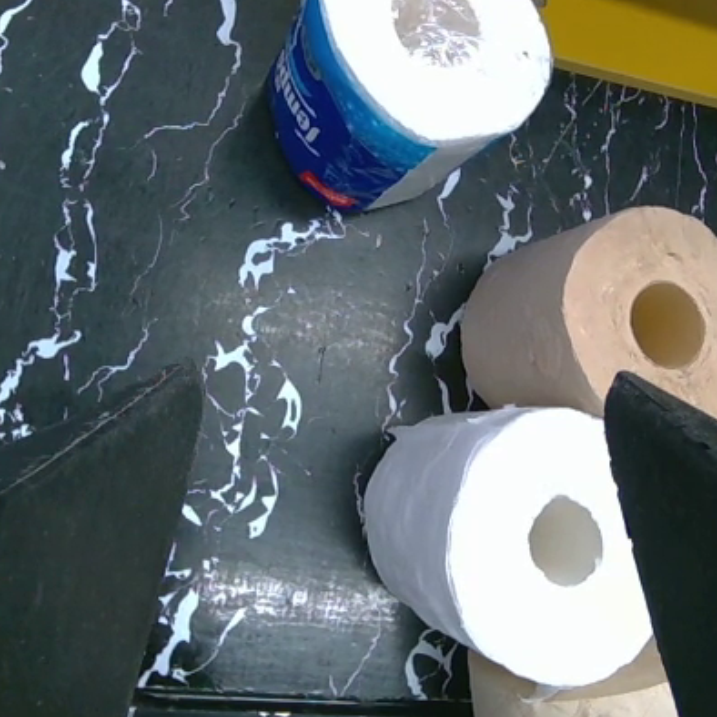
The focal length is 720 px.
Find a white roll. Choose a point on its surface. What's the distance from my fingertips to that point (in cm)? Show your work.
Where the fingertips would meet: pixel (398, 381), depth ≈ 14.9 cm
White roll: pixel (512, 550), depth ≈ 28.2 cm
Forward = object depth − fingertip depth = 28.2 − 14.9 = 13.3 cm
Right of the fingertips ≈ 4.4 cm
Down from the fingertips ≈ 8.4 cm
Distance = √(forward² + right² + down²) = √(13.3² + 4.4² + 8.4²) = 16.3 cm
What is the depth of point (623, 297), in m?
0.314
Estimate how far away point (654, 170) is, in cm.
47.0
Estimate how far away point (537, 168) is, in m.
0.437
